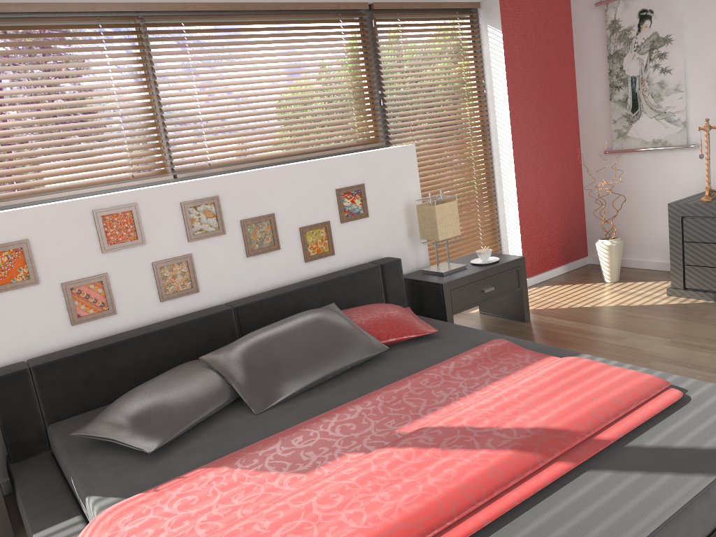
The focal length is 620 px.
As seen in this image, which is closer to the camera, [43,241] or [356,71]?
[43,241]

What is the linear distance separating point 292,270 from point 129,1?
1.58 m

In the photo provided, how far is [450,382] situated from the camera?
236cm

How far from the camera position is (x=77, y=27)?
297 cm

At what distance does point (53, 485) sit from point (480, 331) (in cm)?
191

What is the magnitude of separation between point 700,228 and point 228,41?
302 cm

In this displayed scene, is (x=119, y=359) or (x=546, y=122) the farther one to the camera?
(x=546, y=122)

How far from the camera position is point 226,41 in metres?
3.46

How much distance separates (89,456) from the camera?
2252mm

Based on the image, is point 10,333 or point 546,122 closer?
point 10,333

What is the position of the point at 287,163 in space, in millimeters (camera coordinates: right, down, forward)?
(-406, -605, 3587)

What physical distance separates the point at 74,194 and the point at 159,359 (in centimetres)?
92

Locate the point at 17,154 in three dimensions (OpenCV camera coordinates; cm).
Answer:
(-158, -53, 288)

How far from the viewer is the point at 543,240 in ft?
15.8

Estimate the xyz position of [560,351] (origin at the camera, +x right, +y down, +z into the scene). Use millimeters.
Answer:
(842, 345, 2578)

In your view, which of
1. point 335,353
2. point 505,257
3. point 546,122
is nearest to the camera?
point 335,353

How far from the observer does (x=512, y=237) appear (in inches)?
186

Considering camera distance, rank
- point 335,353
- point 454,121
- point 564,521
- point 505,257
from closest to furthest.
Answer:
point 564,521
point 335,353
point 505,257
point 454,121

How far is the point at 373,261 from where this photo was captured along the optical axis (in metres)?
3.65

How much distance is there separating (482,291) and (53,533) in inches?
99.3

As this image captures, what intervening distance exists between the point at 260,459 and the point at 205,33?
2423 millimetres

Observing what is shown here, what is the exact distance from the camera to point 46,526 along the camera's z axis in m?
2.06

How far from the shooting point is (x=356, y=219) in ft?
12.0
